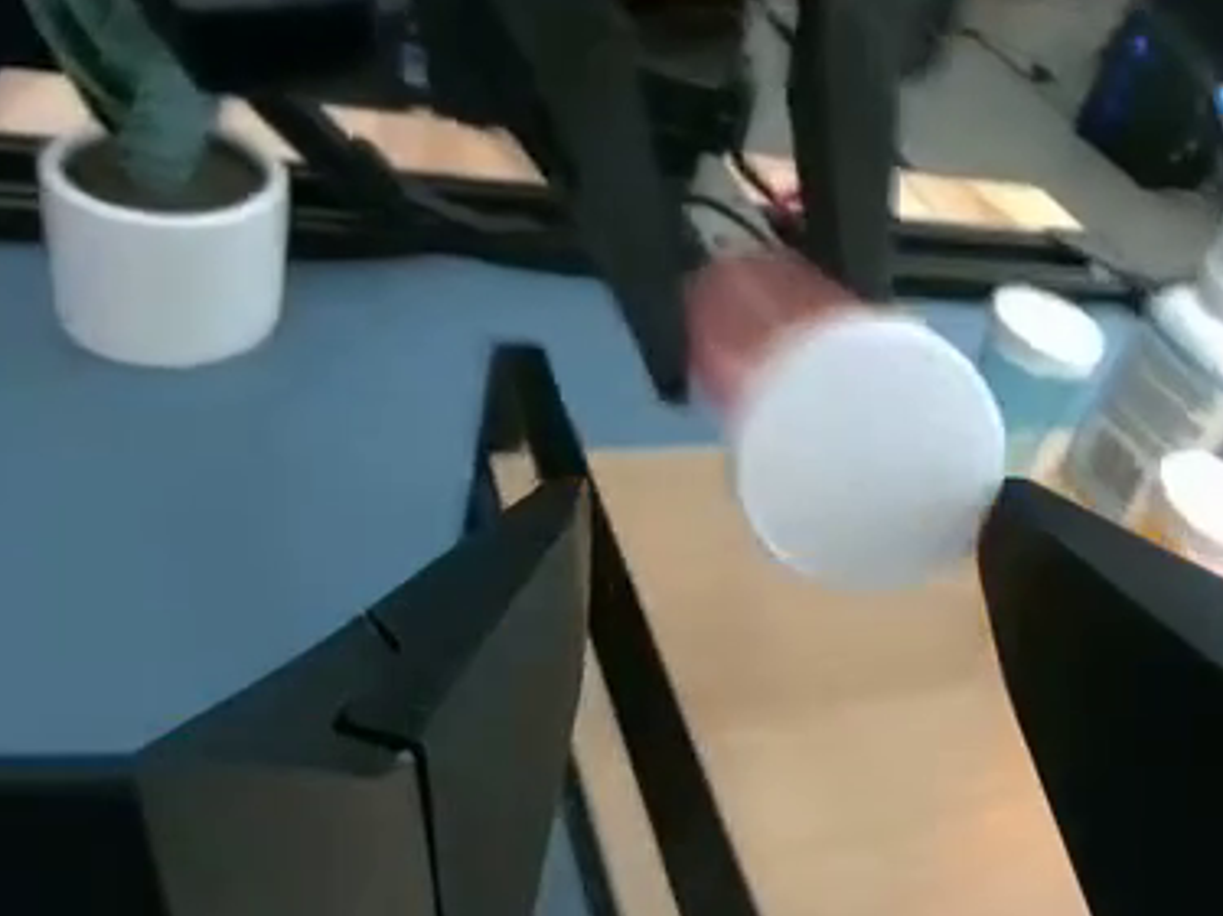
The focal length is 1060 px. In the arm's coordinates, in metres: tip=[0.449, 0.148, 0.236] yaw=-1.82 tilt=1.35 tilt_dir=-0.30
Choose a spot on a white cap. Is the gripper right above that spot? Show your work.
White cap: pixel (865, 415)
Spot straight below the gripper: (805, 537)
Error right in the image ≈ 0.000 m
Error up in the image ≈ -0.002 m
Image right, in the arm's axes = (cos(yaw), sin(yaw)) = (cos(-1.82), sin(-1.82)) = (-0.247, -0.969)
Image up, in the arm's axes = (-sin(yaw), cos(yaw)) = (0.969, -0.247)
Move = error right × image right + error up × image up = 0.000 × (-0.247, -0.969) + (-0.002) × (0.969, -0.247) = (-0.002, 0.000) m
New position = tip + move = (0.449, 0.148) + (-0.002, 0.000) = (0.447, 0.148) m
Length of the move = √((-0.002)² + 0.000²) = 0.002 m
Lined up (within 0.02 m)? 0.002 < 0.02, so yes
